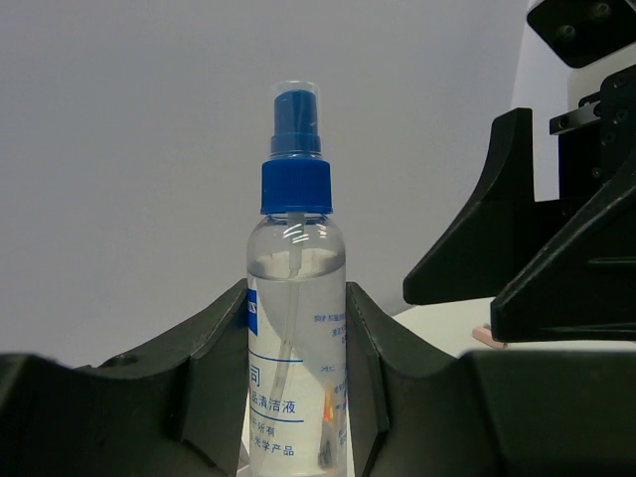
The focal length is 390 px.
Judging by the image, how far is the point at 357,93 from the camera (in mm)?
656

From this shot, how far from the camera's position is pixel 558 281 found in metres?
0.119

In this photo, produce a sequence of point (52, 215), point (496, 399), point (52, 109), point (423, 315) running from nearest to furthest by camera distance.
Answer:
point (496, 399)
point (52, 109)
point (52, 215)
point (423, 315)

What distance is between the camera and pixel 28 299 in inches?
18.81

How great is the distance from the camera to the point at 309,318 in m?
0.110

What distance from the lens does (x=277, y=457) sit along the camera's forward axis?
0.112 m

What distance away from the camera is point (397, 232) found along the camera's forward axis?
835 millimetres

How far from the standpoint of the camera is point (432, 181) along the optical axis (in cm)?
84.5

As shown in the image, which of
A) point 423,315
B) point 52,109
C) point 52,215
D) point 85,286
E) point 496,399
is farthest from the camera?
point 423,315

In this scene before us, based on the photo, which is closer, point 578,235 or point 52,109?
point 578,235

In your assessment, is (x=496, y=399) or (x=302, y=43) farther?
(x=302, y=43)

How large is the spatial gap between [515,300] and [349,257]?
659mm

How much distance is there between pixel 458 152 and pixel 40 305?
819 mm

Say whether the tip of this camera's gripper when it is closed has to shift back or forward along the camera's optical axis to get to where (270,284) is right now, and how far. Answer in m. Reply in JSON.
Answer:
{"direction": "back", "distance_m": 0.039}

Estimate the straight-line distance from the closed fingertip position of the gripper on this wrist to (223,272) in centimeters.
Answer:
49.5

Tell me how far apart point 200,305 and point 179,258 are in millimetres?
91

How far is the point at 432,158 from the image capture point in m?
0.820

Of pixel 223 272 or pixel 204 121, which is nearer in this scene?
pixel 204 121

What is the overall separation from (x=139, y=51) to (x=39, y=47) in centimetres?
10.0

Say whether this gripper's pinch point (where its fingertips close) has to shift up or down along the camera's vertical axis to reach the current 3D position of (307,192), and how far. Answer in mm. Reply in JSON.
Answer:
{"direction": "up", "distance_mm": 32}

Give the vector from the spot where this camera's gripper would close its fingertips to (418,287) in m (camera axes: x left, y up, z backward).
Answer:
(-0.057, -0.004, -0.039)

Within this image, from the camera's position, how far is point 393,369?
6.3 cm

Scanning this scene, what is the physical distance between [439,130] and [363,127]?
0.212 m

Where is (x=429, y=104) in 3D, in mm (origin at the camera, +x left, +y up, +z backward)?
(-229, 276, -764)

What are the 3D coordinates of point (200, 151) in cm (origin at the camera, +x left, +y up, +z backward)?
(15.8, 12.9, -53.8)

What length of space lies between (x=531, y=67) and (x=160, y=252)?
2.859 feet

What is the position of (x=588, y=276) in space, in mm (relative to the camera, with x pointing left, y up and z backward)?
(-86, -10, -120)
